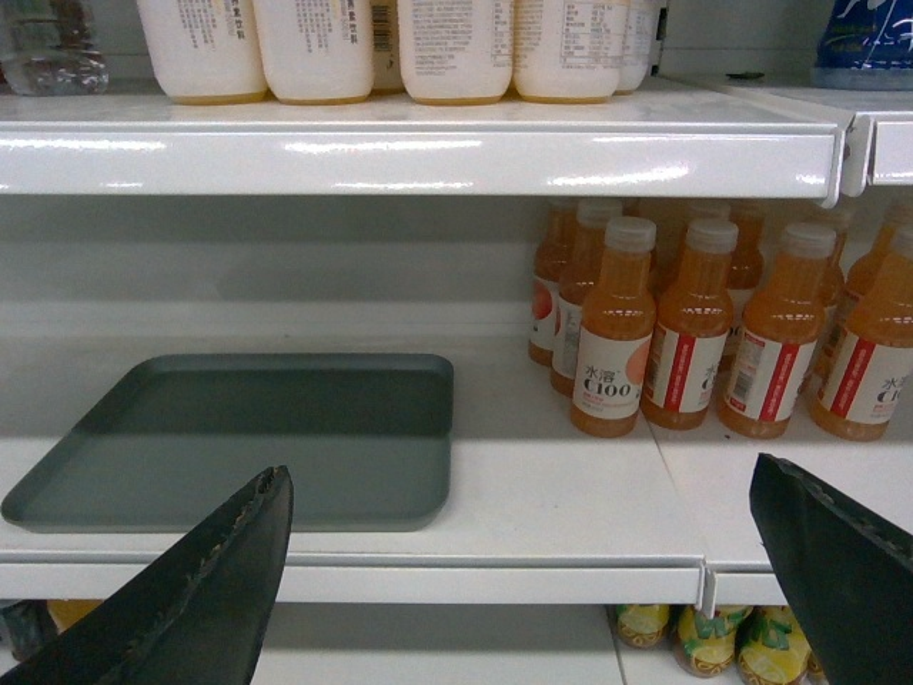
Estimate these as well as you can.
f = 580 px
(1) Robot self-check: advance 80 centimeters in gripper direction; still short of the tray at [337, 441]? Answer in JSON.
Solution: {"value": false}
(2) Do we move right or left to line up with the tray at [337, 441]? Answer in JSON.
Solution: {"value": "left"}
